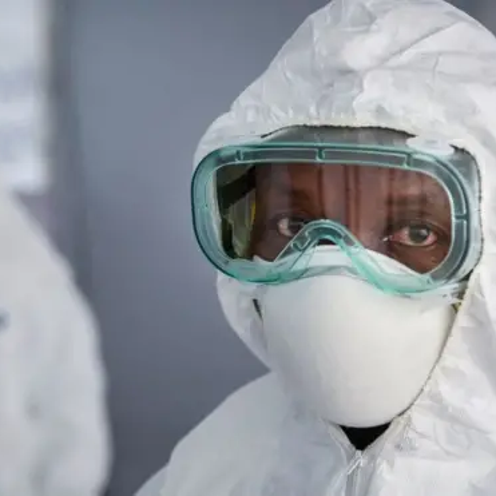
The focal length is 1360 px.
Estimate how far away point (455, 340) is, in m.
0.804
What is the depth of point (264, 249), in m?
0.850
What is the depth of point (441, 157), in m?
0.780
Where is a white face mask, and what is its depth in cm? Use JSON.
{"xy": [352, 346], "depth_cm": 78.8}
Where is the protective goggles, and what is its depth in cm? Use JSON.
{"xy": [338, 207], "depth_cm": 81.1}
